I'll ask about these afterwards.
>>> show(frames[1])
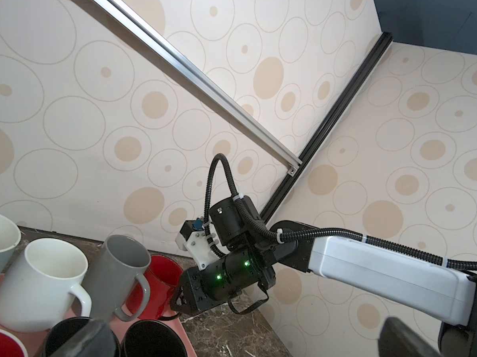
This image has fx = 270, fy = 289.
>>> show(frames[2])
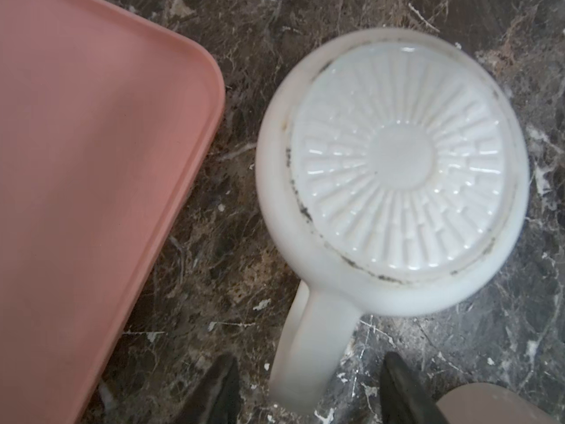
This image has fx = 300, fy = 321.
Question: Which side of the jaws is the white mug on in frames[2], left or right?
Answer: right

